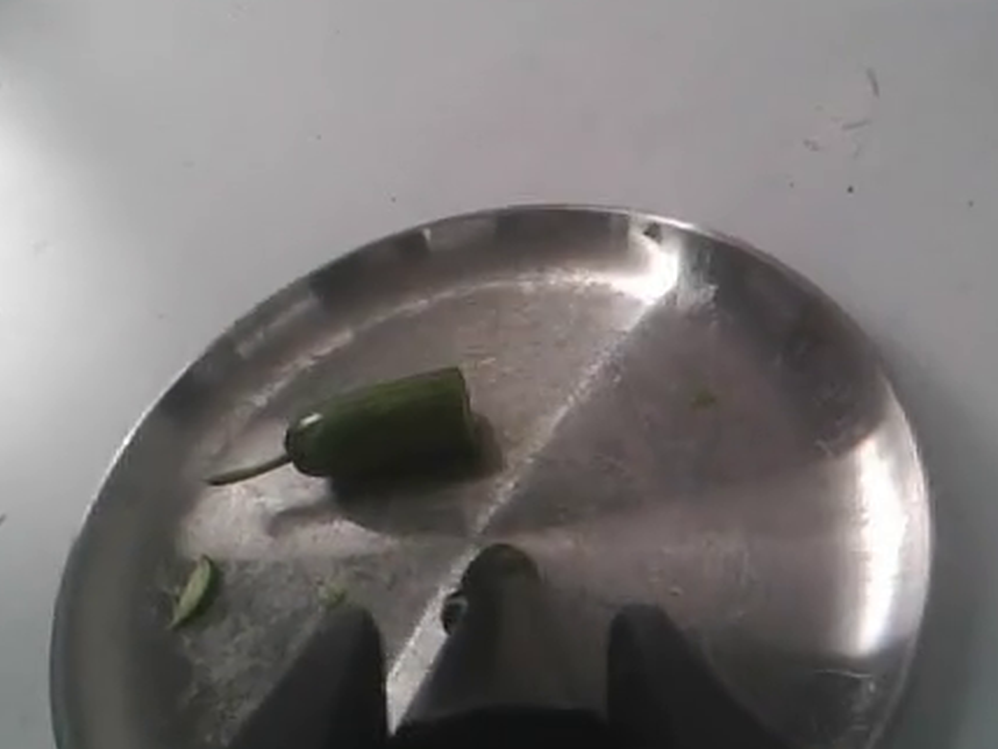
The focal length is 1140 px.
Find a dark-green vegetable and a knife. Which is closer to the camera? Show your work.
Dark-green vegetable: at (385, 426), depth ≈ 34.5 cm
Knife: at (503, 743), depth ≈ 10.7 cm
Depths: 10.7 < 34.5
Answer: knife
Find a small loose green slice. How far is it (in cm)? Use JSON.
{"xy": [191, 589], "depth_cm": 34.5}
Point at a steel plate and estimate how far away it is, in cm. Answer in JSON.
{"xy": [771, 471], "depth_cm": 32.5}
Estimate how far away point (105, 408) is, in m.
0.420
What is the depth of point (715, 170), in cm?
42.1
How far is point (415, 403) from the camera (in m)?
0.343
